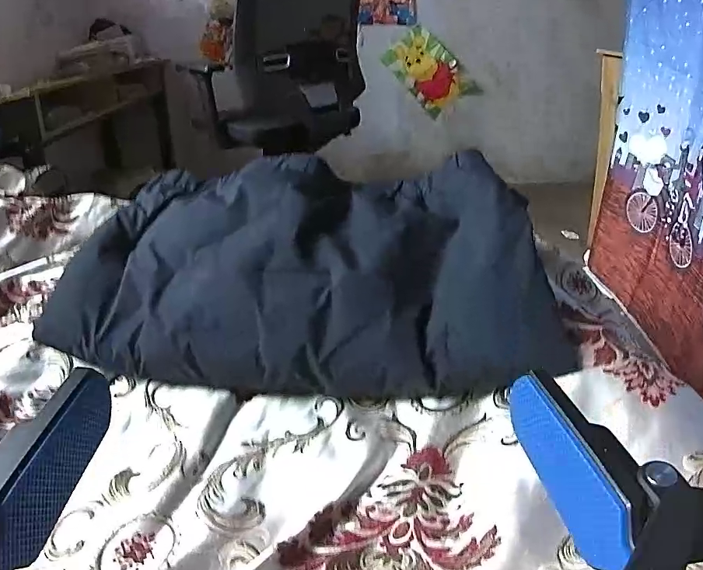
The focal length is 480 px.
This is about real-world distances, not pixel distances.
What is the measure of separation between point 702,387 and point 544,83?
5.763 feet

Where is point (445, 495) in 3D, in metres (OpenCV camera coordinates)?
(0.075, 0.166, 0.343)

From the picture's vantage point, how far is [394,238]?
1.508 ft

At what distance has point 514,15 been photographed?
1867 mm

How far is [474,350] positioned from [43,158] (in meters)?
1.202

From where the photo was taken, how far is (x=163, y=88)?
197.0 cm

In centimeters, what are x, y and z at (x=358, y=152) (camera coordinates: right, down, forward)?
(3.6, -62.5, 219.6)

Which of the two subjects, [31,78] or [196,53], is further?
[196,53]

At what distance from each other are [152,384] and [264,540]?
22.2 centimetres

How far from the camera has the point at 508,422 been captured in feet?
1.230

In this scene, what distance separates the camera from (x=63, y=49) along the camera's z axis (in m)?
1.589

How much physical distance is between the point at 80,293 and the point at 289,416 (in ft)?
0.823

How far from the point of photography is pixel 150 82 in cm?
180.9

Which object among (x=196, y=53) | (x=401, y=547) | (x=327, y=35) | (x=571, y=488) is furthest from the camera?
(x=196, y=53)

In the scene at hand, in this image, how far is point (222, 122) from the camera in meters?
1.332

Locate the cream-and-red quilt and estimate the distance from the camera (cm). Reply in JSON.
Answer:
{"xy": [319, 533], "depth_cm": 31.8}

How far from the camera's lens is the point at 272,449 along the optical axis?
398mm

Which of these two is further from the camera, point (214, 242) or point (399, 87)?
point (399, 87)
